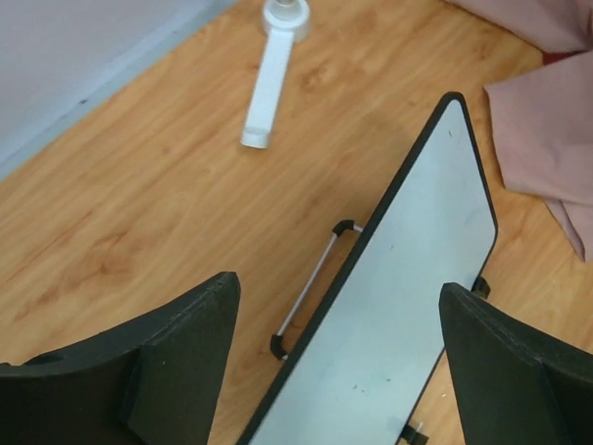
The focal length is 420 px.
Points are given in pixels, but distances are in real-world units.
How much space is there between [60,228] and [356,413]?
1.169 ft

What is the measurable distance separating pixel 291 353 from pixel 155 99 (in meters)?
0.388

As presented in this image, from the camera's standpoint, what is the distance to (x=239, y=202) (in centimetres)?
47.0

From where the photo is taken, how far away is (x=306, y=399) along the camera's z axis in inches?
9.57

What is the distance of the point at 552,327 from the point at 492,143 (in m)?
0.221

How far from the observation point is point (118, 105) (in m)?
0.510

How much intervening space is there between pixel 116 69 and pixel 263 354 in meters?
0.370

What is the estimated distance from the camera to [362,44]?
53.5 centimetres

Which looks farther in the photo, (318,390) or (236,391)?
(236,391)

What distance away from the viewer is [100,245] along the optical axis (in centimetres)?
45.6

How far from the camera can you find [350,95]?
1.679 ft

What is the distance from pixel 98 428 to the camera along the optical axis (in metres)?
0.066

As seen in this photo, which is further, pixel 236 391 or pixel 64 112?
pixel 64 112

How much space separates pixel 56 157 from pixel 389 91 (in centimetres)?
38.7

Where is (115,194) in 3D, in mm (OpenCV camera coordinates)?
(-193, -30, 475)

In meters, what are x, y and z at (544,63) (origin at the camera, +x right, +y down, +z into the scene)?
(0.323, -0.208, 0.522)

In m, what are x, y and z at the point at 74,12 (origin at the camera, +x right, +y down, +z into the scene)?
(-0.216, -0.207, 0.439)

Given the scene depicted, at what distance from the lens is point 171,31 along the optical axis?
542 mm

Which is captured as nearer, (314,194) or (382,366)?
(382,366)

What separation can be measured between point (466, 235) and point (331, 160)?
0.184 meters

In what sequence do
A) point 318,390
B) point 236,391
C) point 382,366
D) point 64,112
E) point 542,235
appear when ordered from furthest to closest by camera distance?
point 64,112, point 542,235, point 236,391, point 382,366, point 318,390

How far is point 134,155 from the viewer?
0.490m

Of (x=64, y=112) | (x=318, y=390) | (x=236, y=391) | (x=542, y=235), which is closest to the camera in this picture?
(x=318, y=390)
